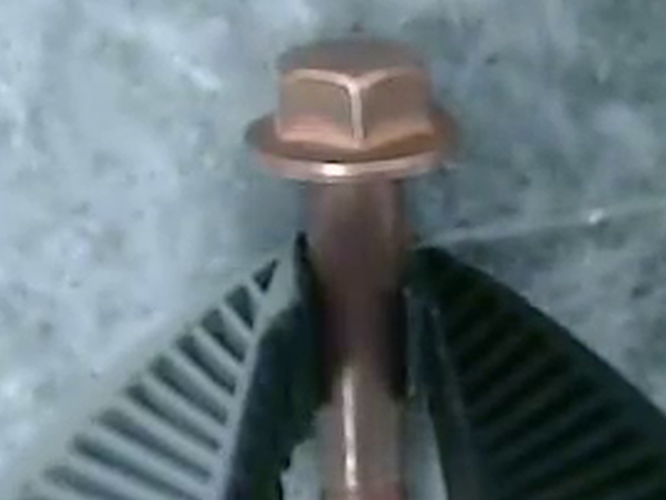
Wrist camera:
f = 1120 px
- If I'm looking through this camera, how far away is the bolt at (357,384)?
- Roughly 4.7 in
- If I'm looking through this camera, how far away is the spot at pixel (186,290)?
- Roughly 5.1 in
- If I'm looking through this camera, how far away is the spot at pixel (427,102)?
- Roughly 4.2 in
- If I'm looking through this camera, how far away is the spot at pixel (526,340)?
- Roughly 4.1 in
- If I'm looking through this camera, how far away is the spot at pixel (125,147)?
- Roughly 4.8 in
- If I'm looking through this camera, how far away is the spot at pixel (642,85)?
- Roughly 4.7 in
